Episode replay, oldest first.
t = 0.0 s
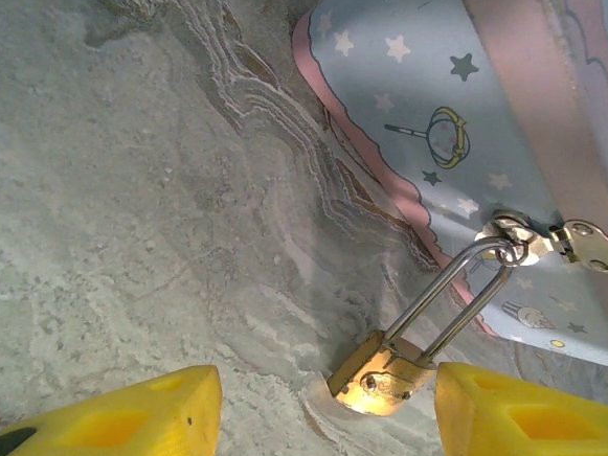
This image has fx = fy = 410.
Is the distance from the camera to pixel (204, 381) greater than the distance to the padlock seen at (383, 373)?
no

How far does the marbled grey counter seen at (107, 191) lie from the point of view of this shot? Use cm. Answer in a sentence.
It's 10.0 cm away.

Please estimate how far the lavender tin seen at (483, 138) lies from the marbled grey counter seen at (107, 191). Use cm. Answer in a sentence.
I'd say 9.4 cm.

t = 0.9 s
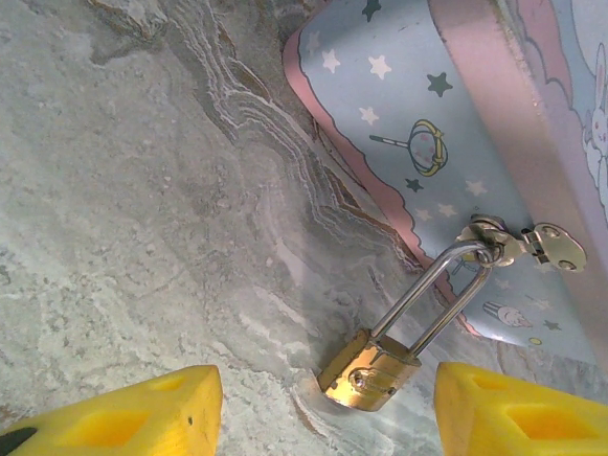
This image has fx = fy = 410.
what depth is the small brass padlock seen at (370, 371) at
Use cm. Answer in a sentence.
The depth is 13.7 cm.

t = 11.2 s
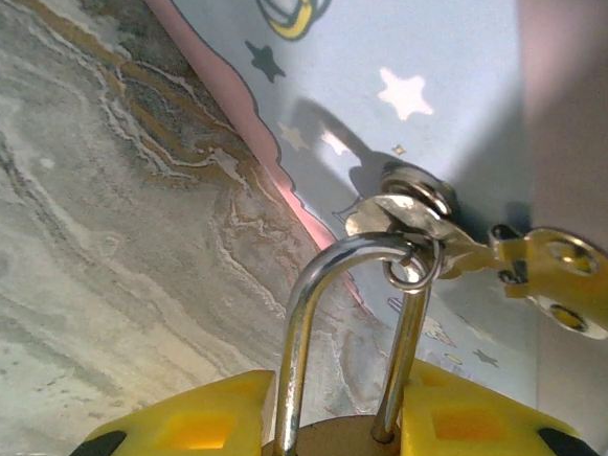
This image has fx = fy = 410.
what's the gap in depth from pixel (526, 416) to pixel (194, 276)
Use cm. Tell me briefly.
2.5 cm.

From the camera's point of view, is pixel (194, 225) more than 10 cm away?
no

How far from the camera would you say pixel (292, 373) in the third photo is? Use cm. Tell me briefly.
6.6 cm.

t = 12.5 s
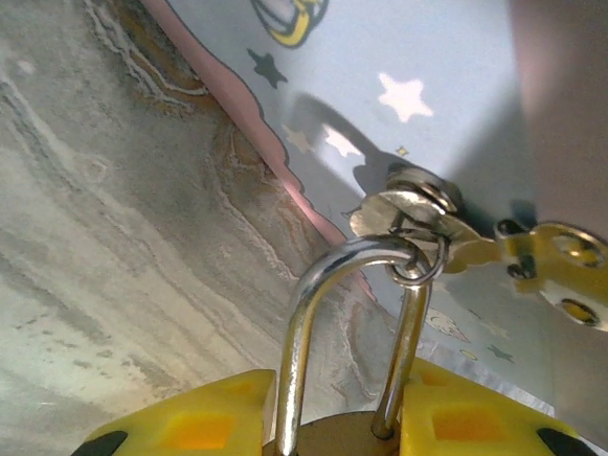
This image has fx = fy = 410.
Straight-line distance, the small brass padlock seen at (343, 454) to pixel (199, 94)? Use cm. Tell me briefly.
Estimated: 7.1 cm.

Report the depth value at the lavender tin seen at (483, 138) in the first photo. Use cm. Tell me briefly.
10.3 cm or so.

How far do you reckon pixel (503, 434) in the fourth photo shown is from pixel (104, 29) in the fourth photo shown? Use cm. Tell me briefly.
Roughly 8.7 cm in a straight line.

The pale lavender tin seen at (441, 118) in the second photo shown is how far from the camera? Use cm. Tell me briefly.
10.8 cm, roughly.

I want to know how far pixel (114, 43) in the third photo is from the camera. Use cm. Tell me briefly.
Roughly 6.5 cm.

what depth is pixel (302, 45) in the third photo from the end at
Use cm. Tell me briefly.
12.5 cm or so.

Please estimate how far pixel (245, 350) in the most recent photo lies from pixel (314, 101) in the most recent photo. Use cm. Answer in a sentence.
My estimate is 7.1 cm.

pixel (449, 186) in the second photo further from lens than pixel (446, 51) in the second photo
yes

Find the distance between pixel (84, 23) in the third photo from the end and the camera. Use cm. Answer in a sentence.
That's 10.2 cm.

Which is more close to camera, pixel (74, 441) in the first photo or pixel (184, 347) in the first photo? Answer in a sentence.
Pixel (74, 441) in the first photo is the nearer one.

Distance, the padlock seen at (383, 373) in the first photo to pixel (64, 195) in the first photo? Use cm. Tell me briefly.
Around 10.2 cm.

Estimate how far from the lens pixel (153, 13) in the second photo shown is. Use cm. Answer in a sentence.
I'd estimate 11.1 cm.

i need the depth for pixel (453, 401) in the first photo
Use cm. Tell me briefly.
Close to 8.0 cm.

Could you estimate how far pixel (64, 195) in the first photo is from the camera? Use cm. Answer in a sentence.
It's roughly 9.5 cm from the lens.

